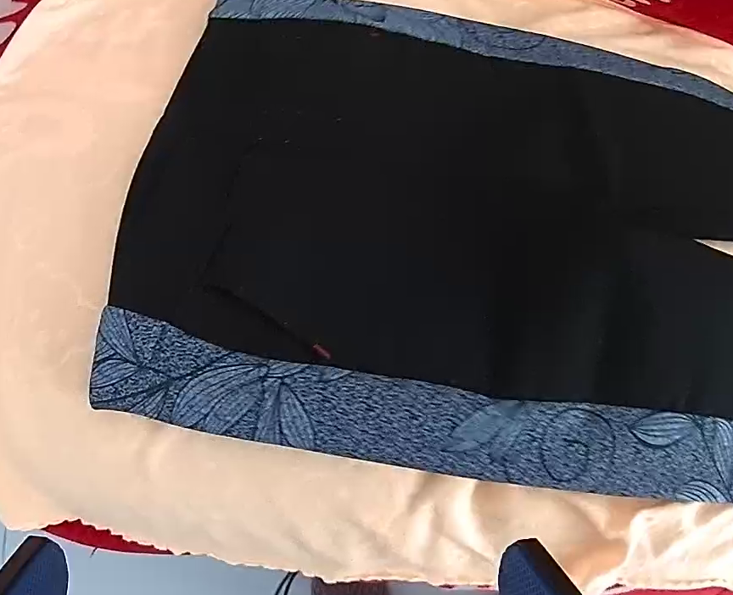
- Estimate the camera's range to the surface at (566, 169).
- 33.4 cm
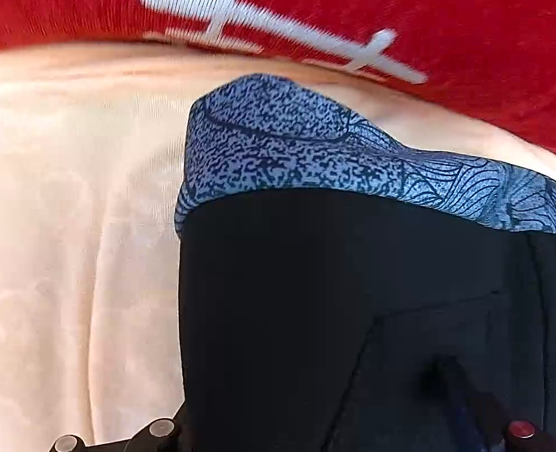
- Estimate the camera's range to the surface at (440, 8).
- 13.5 cm
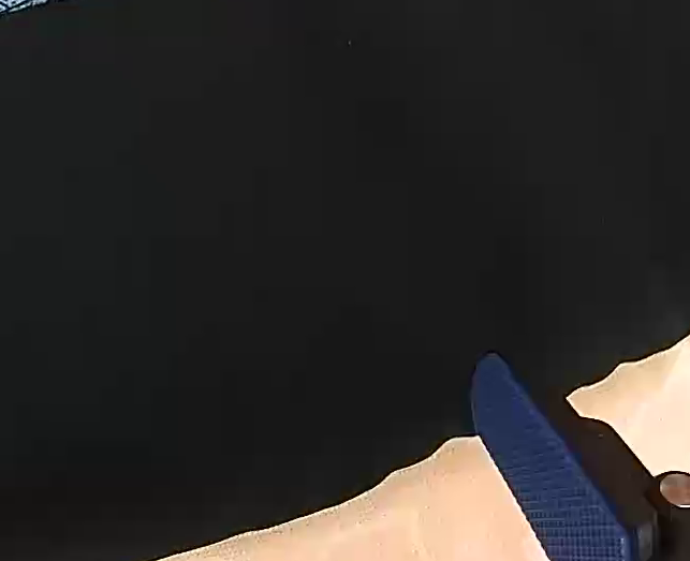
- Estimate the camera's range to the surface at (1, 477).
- 14.5 cm
